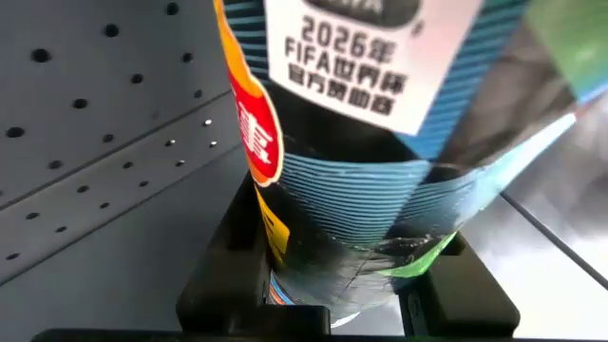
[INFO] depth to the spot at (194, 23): 13.5 cm
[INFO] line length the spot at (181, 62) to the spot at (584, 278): 29.2 cm
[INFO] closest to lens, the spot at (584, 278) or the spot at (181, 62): the spot at (181, 62)
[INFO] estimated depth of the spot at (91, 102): 12.9 cm
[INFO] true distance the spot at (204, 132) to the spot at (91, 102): 7.0 cm
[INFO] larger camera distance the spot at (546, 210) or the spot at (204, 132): the spot at (546, 210)
